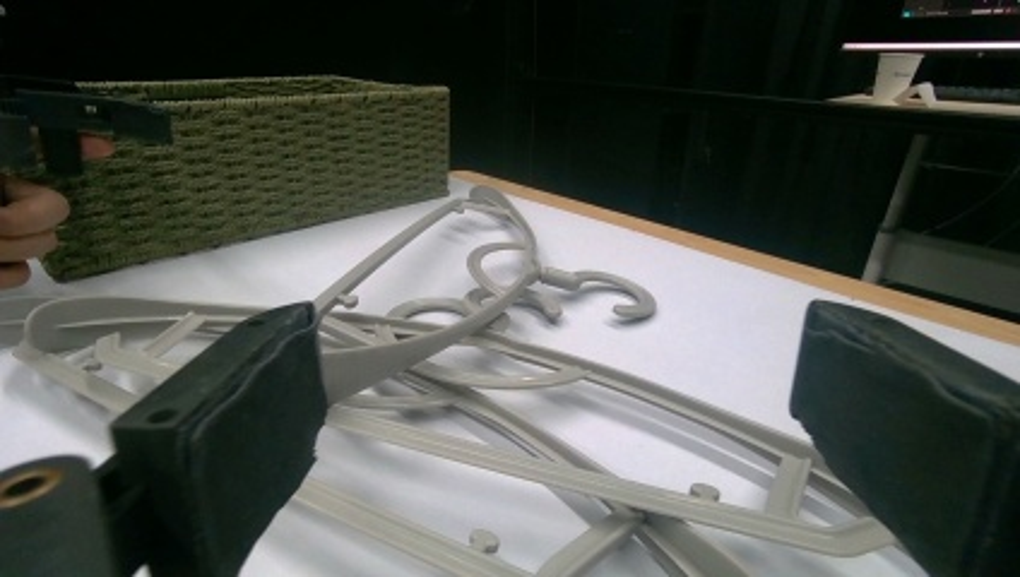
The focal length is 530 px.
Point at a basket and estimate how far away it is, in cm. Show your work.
Pixel: (265, 157)
Opposite edges: (53, 184), (447, 135)
Span in pixels = sqrt((447 - 53)**2 + (184 - 135)**2) = 397 px
Real span ~ 35.0 cm
Depth = focal length * real span / span in pixels = 530 * 35.0 / 397 = 46.7 cm
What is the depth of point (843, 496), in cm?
20.9
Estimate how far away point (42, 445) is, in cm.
23.2
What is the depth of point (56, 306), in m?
0.266
